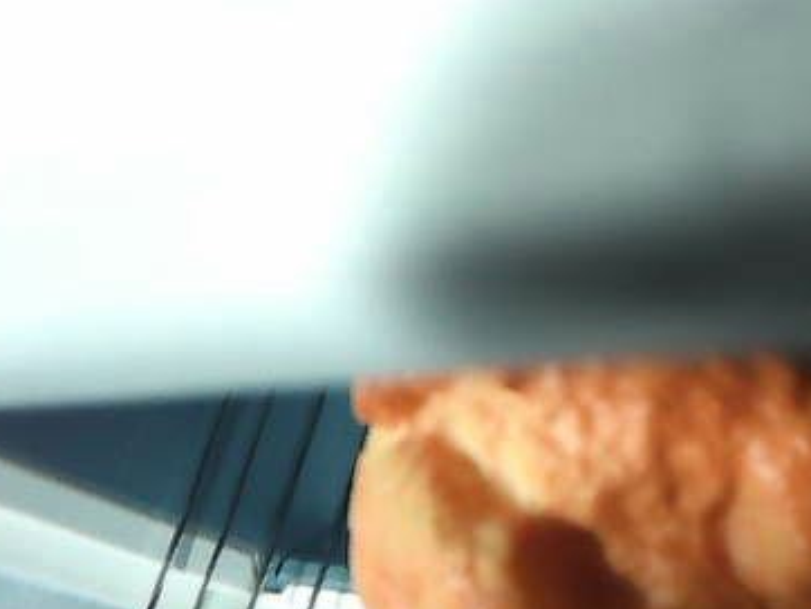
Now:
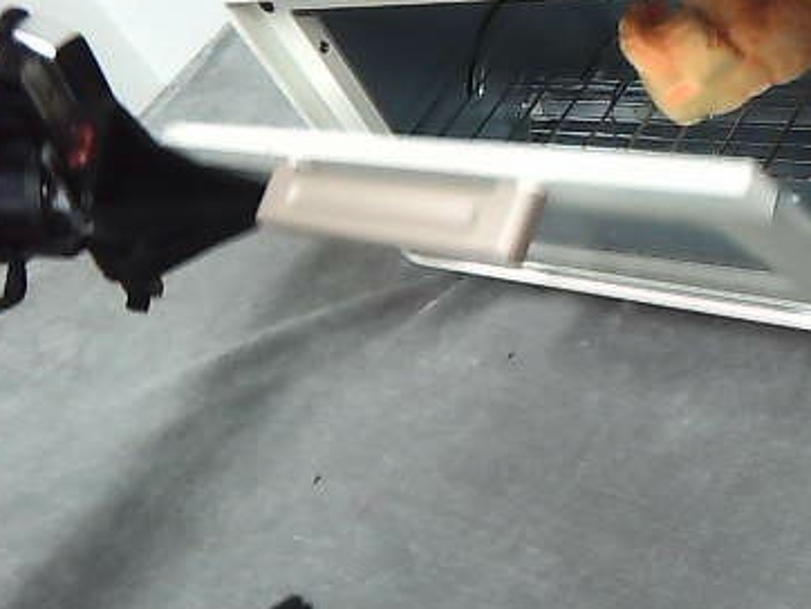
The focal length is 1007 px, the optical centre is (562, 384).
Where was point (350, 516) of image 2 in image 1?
out of view
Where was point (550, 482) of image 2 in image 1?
out of view
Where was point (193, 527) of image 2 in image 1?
out of view
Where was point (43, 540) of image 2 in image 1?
out of view
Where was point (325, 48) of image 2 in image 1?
out of view
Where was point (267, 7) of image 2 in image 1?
out of view
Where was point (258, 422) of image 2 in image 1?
out of view
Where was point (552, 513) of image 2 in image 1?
out of view
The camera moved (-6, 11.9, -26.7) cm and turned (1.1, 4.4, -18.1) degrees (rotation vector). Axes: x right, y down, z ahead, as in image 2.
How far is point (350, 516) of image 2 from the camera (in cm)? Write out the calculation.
Same point in image 1: out of view, so can't triangulate
Estimated depth ≈ 51.0 cm
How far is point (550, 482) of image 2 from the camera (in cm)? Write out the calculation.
Same point in image 1: out of view, so can't triangulate
Estimated depth ≈ 47.1 cm
